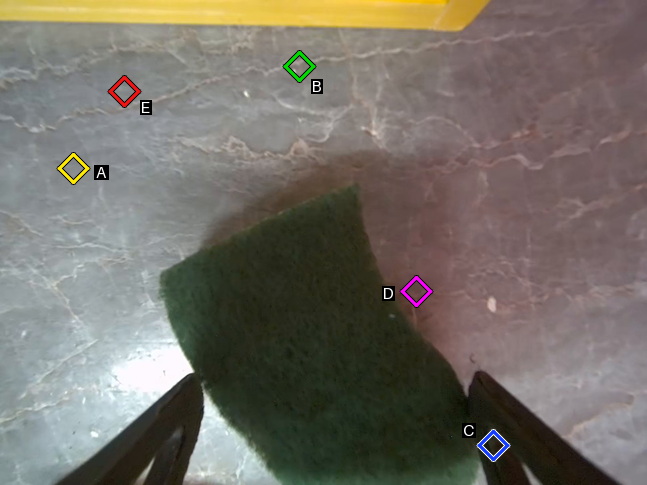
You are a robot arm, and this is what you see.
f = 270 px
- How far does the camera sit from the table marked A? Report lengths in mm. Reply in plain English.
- Looking through the camera, the table marked A is about 98 mm away.
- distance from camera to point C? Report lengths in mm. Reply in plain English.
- The depth of point C is 82 mm.
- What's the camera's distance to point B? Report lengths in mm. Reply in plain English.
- As far as I can tell, point B is 96 mm from the camera.
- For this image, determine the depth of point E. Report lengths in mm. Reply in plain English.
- The distance between the lens and point E is 95 mm.
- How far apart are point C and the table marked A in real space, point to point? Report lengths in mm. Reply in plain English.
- The actual distance between point C and the table marked A is close to 162 mm.
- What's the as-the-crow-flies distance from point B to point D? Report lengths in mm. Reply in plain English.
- A straight line from point B to point D would be 90 mm long.
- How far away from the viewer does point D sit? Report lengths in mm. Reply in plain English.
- As far as I can tell, point D is 109 mm from the camera.
